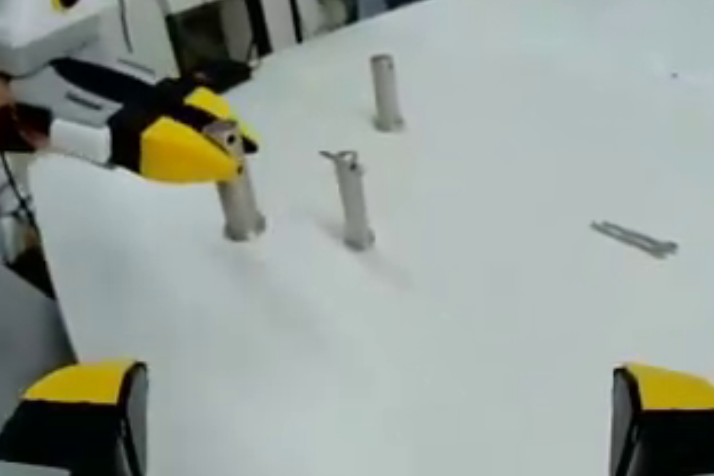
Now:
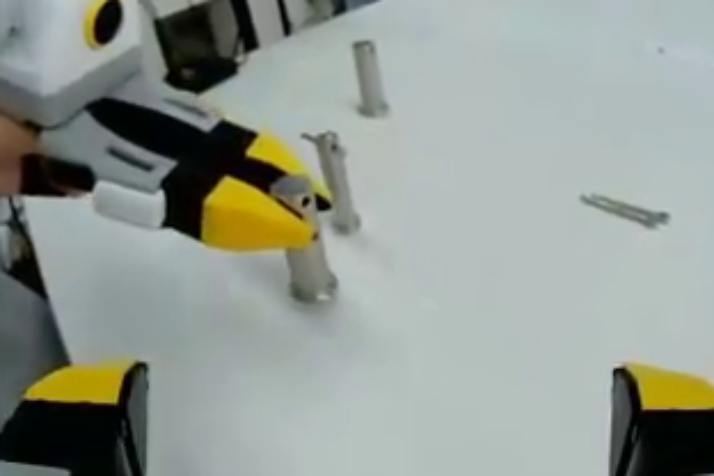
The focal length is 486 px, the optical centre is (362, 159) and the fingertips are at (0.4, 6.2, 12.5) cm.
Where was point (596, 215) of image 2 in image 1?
[605, 242]
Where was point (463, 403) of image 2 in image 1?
[467, 418]
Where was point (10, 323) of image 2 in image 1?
[16, 323]
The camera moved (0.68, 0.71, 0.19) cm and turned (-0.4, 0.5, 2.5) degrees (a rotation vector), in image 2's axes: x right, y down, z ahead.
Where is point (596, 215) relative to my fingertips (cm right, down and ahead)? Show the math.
In image 1: (605, 242)
Lens distortion: too large to triangulate
Estimated depth ~ 26.4 cm
Right of the camera ~ 13.9 cm
Down from the camera ~ 3.3 cm
From the fingertips = (right, down, depth) - fingertips = (13.9, 3.3, 26.4) - (0.4, 6.2, 12.5) = (13.5, -2.9, 13.9) cm
Between the fingers? no
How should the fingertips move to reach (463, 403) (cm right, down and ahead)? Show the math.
In image 1: (467, 418)
Lens distortion: too large to triangulate
Estimated depth ~ 18.2 cm
Right of the camera ~ 4.2 cm
Down from the camera ~ 10.2 cm
From the fingertips = (right, down, depth) - fingertips = (4.2, 10.2, 18.2) - (0.4, 6.2, 12.5) = (3.8, 4.0, 5.7) cm
Between the fingers? no
